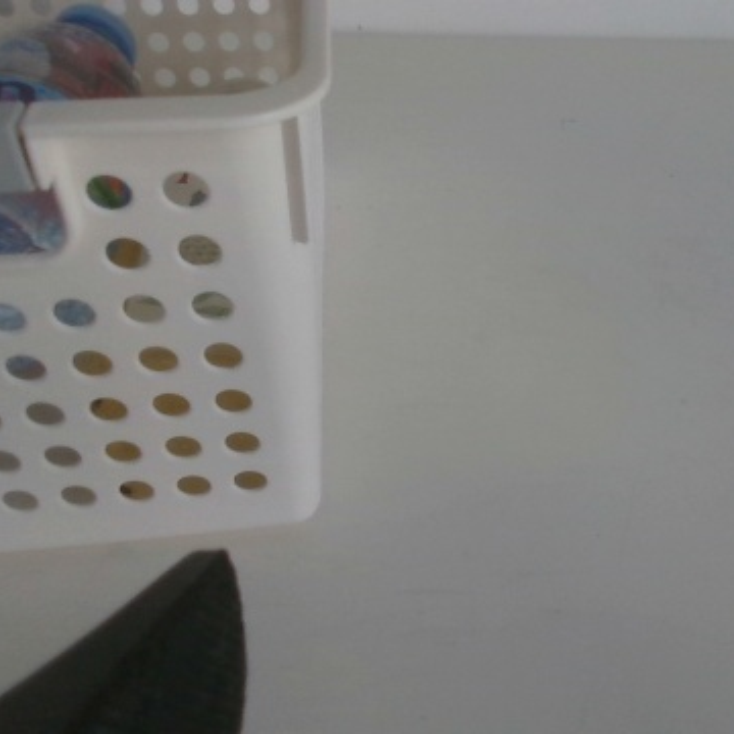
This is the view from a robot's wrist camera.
| tool tip to the bin at (155, 388) along axis | 12.2 cm |
